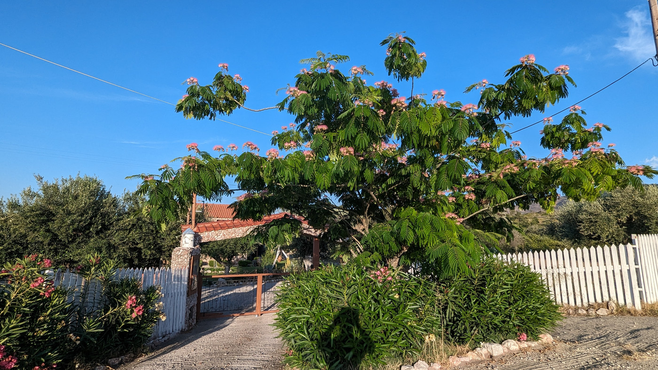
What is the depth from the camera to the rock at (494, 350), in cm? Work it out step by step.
Opposite edges: (481, 346), (505, 347)
Real size across the view ≈ 33.0 cm
Size in the image = √((505 − 481)² + (347 − 346)²) = 24 px
Focal length ≈ 360 px
Distance = focal length × real size / size in the image = 360 × 33.0 / 24 = 495.0 cm
